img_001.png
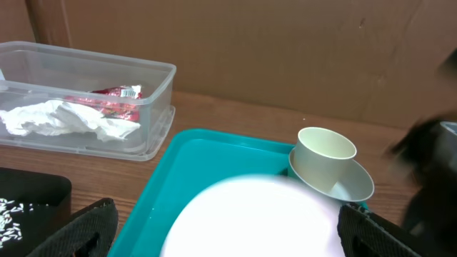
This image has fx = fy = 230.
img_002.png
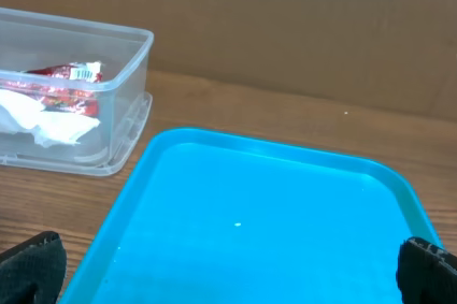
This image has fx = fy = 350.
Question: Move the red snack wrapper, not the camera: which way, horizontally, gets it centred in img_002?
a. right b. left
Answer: a.

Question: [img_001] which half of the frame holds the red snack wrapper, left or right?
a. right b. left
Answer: b.

